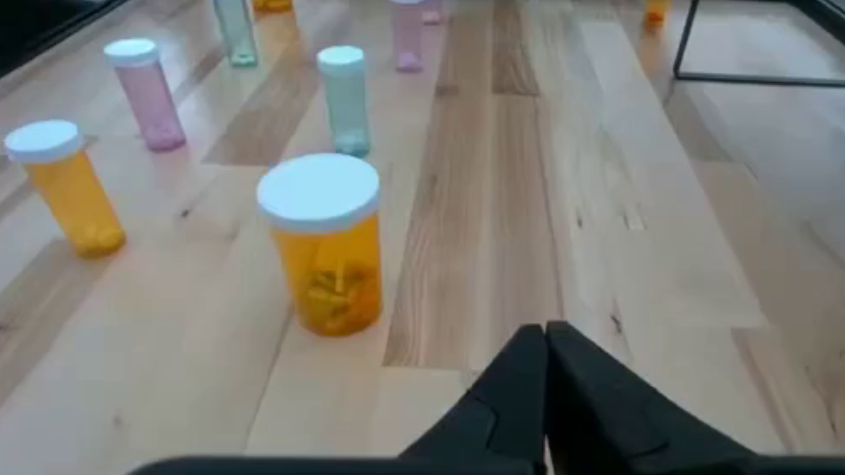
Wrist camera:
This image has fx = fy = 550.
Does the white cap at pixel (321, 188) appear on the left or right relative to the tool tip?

Left

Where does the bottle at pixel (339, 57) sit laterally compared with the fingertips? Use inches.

3.9 inches to the left

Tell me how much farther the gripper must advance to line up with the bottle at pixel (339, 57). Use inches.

9.2 inches

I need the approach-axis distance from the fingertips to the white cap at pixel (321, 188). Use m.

0.106 metres

